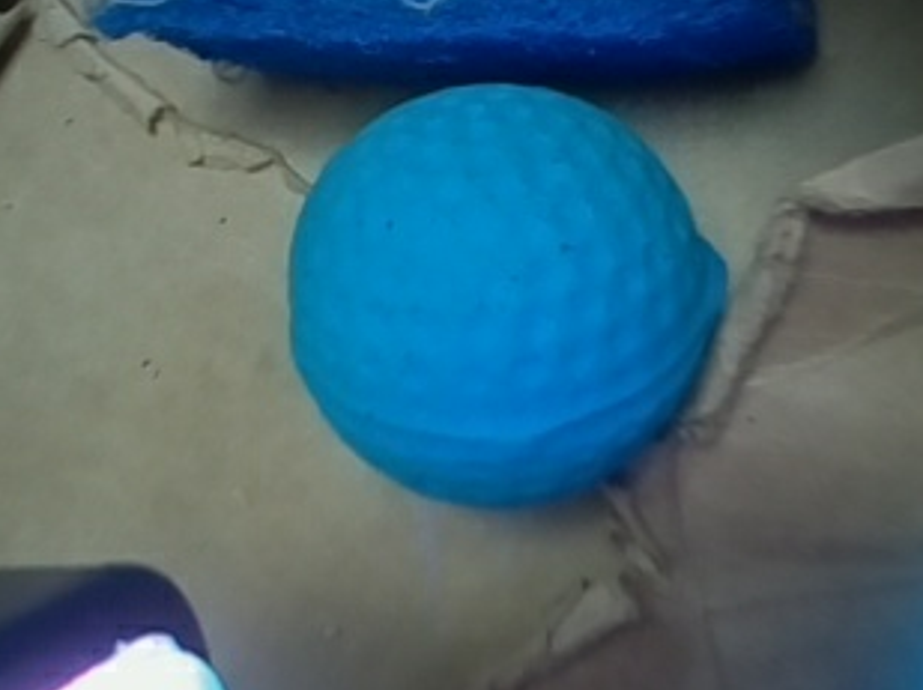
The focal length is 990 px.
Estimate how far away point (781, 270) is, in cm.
10.0
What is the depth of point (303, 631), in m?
0.123
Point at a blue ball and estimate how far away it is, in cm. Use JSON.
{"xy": [506, 279], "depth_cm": 8.1}
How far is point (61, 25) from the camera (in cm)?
12.9
